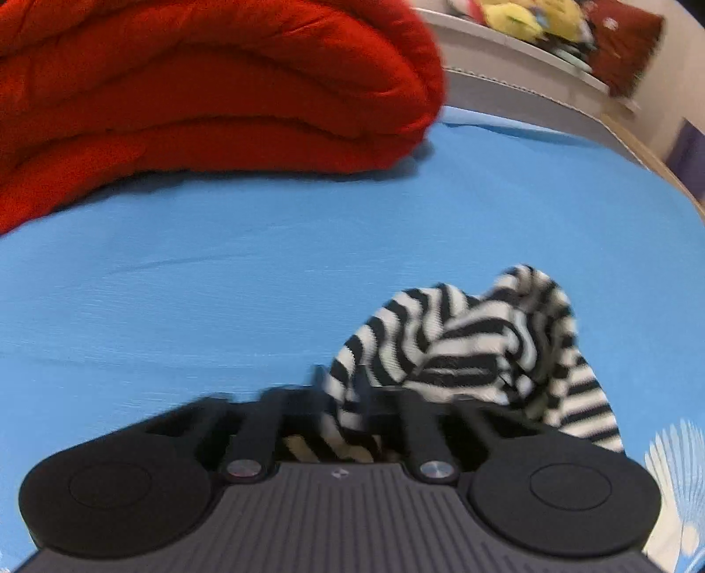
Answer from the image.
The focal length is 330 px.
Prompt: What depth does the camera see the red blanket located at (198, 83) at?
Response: Somewhere near 175 millimeters.

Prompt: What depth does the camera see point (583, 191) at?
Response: Somewhere near 351 millimeters.

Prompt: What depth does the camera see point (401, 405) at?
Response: Somewhere near 92 millimeters.

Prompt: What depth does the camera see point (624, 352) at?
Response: Somewhere near 201 millimeters.

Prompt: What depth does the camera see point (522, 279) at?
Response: Somewhere near 148 millimeters.

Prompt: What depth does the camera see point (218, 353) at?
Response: Somewhere near 179 millimeters.

